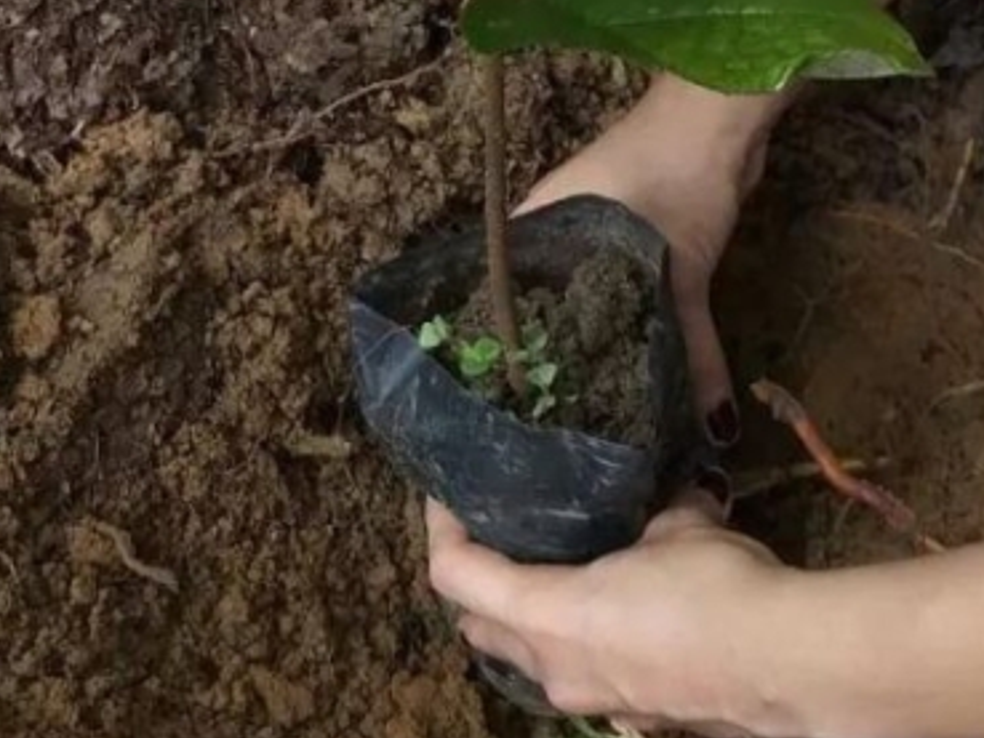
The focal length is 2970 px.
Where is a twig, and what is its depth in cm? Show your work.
Location: (324, 115)
Edges: (214, 158), (438, 62)
Span in the image = sqrt((438 - 214)^2 + (158 - 62)^2) = 244 px
Actual span: about 11.9 cm
Distance = focal length * actual span / span in the image = 2970 * 11.9 / 244 = 144.8 cm
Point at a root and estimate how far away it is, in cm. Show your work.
Location: (841, 470)
Edges: (756, 384), (940, 552)
Span in the image = sqrt((940 - 756)^2 + (552 - 384)^2) = 249 px
Actual span: about 11.3 cm
Distance = focal length * actual span / span in the image = 2970 * 11.3 / 249 = 134.8 cm
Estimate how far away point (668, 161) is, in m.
1.37
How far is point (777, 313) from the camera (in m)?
1.47
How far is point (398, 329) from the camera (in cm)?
127.5
